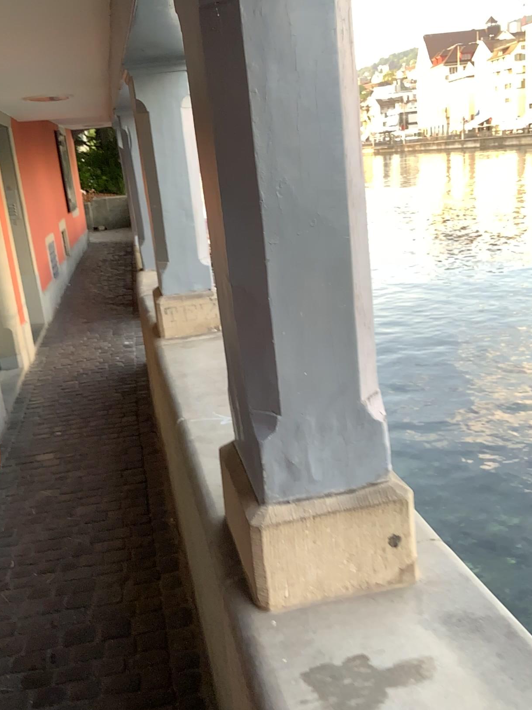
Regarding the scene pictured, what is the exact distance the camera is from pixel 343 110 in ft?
3.37

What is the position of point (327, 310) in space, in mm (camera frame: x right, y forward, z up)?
(94, 1088, 69)

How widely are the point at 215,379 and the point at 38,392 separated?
113 inches

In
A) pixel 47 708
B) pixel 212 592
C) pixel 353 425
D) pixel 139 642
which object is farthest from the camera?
pixel 139 642

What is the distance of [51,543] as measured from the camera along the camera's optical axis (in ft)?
9.33

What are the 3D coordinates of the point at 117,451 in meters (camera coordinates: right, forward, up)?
(-0.80, 3.74, -0.52)

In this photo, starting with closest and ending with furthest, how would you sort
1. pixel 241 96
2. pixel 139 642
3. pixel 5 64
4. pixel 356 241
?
pixel 241 96 < pixel 356 241 < pixel 139 642 < pixel 5 64

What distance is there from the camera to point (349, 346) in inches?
43.2

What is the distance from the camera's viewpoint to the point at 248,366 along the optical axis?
113 cm

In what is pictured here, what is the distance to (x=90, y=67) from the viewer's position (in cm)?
420

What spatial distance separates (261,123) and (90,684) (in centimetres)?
173

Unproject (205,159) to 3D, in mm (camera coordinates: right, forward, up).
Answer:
(-99, 1147, 319)

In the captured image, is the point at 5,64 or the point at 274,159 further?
the point at 5,64

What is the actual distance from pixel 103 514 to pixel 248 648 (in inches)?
82.2

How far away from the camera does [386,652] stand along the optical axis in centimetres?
106

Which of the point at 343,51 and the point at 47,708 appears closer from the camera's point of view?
the point at 343,51

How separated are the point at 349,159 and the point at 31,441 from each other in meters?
3.39

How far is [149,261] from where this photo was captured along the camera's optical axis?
3.11 m

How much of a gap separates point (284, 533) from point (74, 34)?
9.77 feet

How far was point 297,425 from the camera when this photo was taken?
44.6 inches

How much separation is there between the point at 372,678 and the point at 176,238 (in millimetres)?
2347

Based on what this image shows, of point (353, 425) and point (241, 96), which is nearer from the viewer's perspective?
point (241, 96)

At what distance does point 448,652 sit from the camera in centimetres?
105
